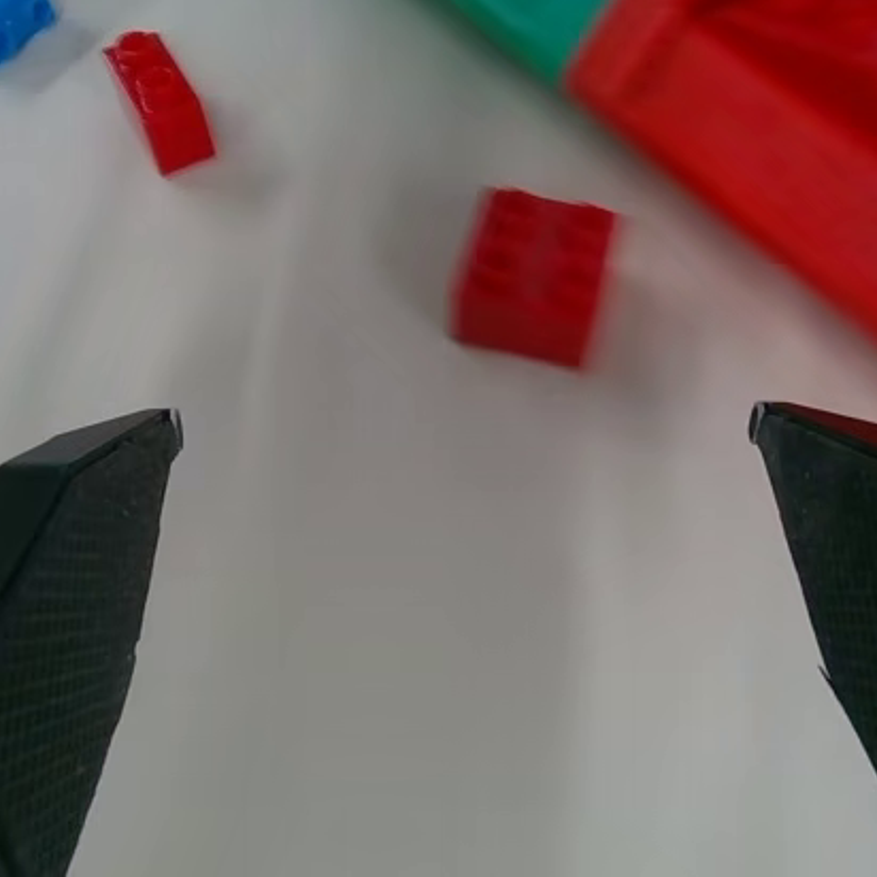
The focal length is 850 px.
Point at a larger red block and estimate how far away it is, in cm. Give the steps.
Location: (533, 275)
Edge pixels: (515, 354), (549, 198)
Size in the image = √((549 - 515)² + (354 - 198)²) = 160 px
Physical size ≈ 3.7 cm
Distance = focal length × physical size / size in the image = 850 × 3.7 / 160 = 19.7 cm
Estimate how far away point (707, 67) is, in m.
0.182
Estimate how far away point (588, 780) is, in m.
0.147
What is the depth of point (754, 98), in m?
0.178
